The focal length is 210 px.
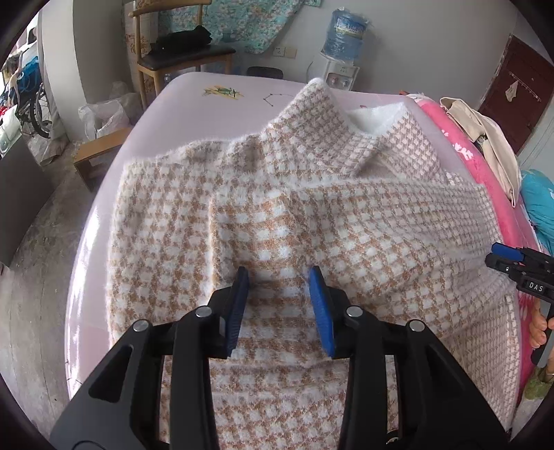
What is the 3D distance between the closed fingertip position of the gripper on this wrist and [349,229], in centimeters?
6.2

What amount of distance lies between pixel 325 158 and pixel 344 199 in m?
0.072

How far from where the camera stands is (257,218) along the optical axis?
0.464ft

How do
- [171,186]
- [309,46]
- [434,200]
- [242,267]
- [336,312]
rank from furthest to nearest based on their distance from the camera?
1. [309,46]
2. [434,200]
3. [171,186]
4. [242,267]
5. [336,312]

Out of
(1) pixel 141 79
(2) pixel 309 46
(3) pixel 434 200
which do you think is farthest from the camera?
(2) pixel 309 46

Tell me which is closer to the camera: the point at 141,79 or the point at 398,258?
the point at 398,258

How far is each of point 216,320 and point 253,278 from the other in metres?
0.054

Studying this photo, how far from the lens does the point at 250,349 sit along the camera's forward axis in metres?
0.098

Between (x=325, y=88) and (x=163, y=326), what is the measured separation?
0.285m

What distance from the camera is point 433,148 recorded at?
0.801ft

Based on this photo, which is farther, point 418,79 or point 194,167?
point 418,79

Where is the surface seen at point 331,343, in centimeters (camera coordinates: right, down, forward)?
(2.0, 4.6, 6.8)

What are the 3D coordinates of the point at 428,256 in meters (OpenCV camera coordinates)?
(0.114, 0.027, 0.132)

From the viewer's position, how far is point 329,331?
0.072 metres

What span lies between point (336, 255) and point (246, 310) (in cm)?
7.0

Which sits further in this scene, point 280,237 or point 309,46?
point 309,46

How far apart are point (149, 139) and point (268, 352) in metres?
0.262

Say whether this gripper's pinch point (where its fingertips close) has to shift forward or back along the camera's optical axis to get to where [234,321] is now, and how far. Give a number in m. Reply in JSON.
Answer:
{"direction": "back", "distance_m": 0.049}

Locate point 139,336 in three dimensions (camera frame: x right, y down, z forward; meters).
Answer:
(-0.051, 0.043, 0.057)

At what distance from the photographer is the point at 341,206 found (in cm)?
15.8

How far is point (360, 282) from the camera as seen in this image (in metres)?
0.130

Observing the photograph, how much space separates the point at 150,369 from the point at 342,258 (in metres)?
0.128

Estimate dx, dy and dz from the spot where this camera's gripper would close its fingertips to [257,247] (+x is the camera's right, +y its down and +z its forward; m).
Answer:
(-0.013, -0.018, 0.005)

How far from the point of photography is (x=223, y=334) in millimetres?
70

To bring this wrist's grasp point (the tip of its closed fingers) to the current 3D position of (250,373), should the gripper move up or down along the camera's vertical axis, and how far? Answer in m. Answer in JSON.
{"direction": "down", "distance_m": 0.054}

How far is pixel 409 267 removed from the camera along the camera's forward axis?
129 mm

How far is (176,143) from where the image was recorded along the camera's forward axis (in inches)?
8.61
